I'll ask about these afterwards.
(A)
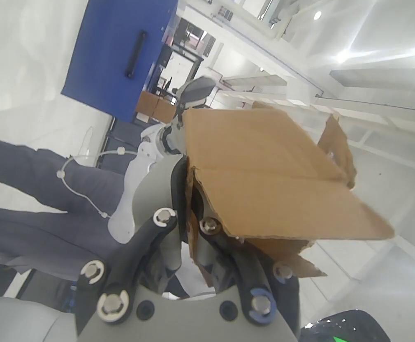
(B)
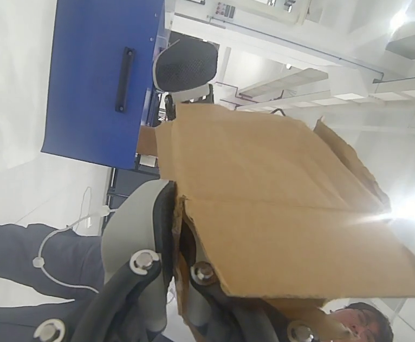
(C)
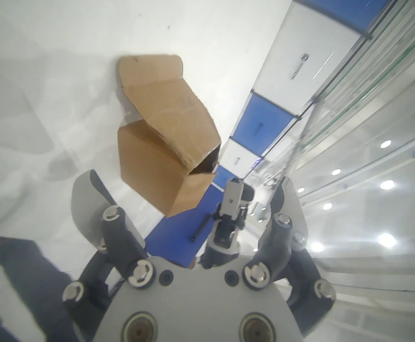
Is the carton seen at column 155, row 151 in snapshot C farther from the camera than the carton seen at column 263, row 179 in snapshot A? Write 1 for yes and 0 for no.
1
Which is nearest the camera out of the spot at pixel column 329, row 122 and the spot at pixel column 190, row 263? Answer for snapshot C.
The spot at pixel column 190, row 263
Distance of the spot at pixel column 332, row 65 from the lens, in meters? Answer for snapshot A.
About 5.036 m
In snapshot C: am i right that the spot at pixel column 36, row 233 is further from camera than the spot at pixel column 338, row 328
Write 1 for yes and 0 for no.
0
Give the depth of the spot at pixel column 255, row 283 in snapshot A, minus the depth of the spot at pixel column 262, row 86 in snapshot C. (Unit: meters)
-2.863 m
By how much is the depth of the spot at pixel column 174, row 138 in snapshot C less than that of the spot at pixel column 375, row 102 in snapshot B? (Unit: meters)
5.890 m
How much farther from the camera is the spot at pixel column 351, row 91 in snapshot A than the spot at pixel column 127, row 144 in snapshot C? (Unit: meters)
5.096 m
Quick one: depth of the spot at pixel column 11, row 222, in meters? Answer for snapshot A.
About 0.629 m
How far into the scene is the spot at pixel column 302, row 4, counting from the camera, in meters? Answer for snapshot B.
About 5.693 m
